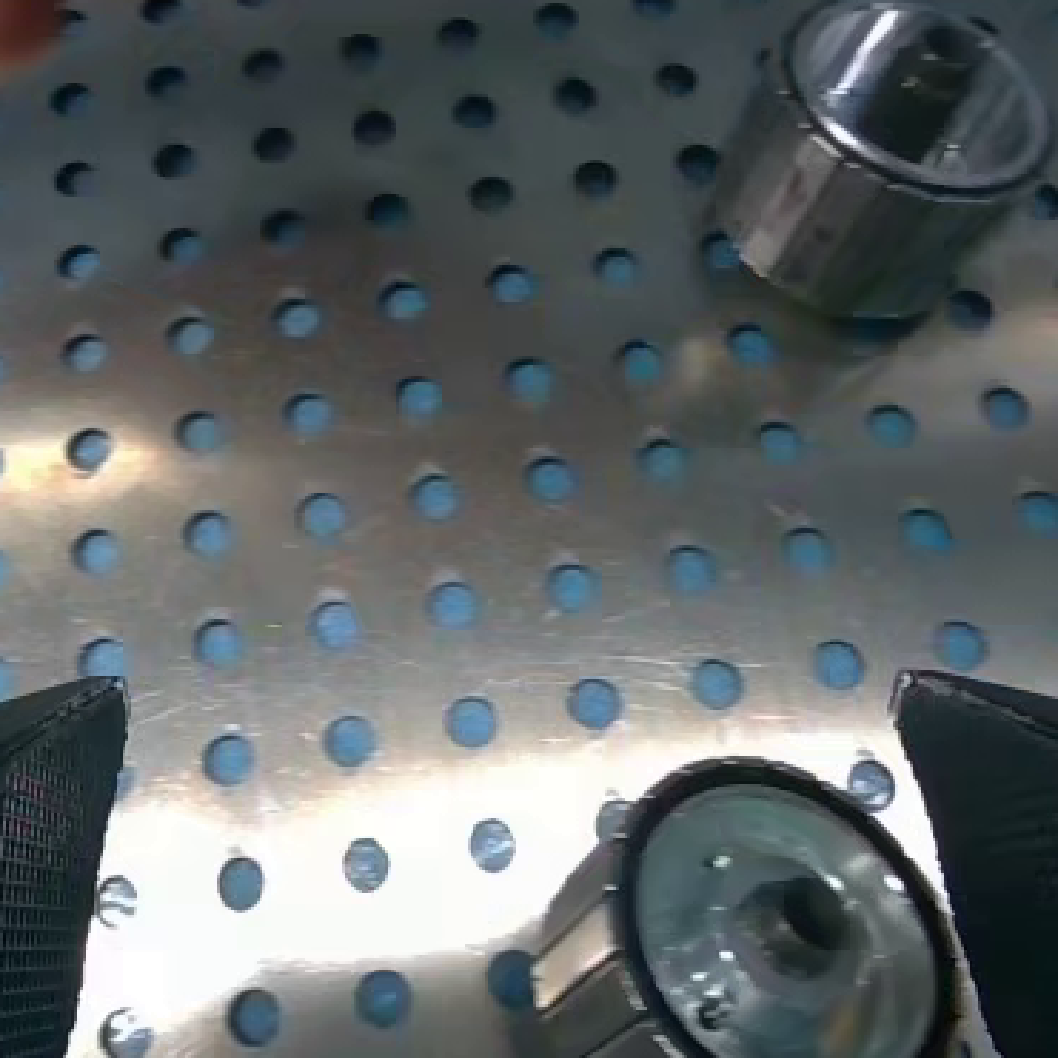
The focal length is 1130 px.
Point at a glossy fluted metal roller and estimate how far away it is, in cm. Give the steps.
Location: (894, 129)
Edge pixels: (762, 63), (979, 238)
Apparent span = sqrt((979 - 762)^2 + (238 - 63)^2) = 279 px
Actual span ≈ 4.1 cm
Depth = focal length * actual span / apparent span = 1130 * 4.1 / 279 = 16.6 cm
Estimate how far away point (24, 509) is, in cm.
17.4
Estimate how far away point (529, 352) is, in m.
0.179
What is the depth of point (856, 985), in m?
0.117
